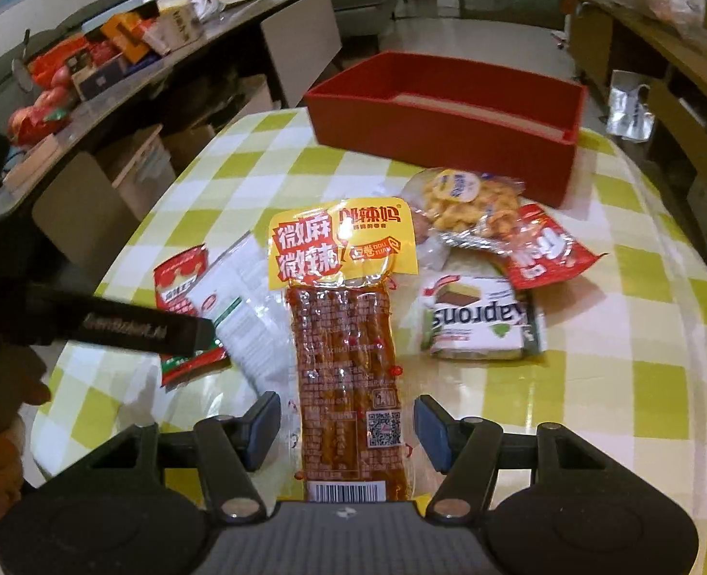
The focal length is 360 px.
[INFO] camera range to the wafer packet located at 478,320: 0.22 m
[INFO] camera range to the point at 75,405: 0.25 m
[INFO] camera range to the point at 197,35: 0.55 m
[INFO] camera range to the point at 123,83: 0.47 m
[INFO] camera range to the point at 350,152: 0.38 m
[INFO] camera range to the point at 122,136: 0.54 m
